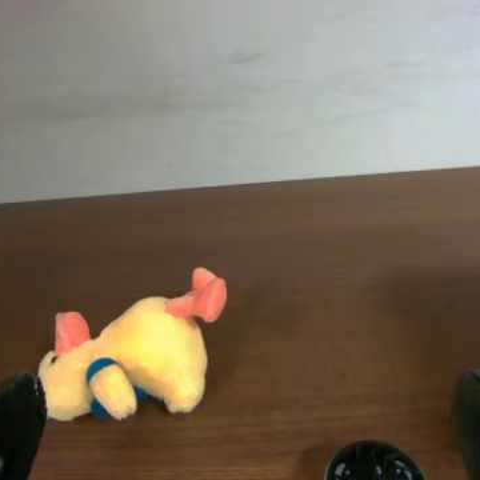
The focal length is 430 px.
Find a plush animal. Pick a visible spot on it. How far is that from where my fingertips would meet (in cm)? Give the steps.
Where the fingertips would meet: at (247, 394), depth ≈ 9.5 cm
Plush animal: at (144, 360), depth ≈ 28.3 cm
Ahead = object depth − fingertip depth = 28.3 − 9.5 = 18.8 cm
Right of the fingertips ≈ -6.9 cm
Down from the fingertips ≈ 4.4 cm
Distance = √(ahead² + right² + down²) = √(18.8² + (-6.9)² + 4.4²) = 20.5 cm
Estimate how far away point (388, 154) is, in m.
0.59
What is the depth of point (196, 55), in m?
0.54
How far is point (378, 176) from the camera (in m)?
0.60
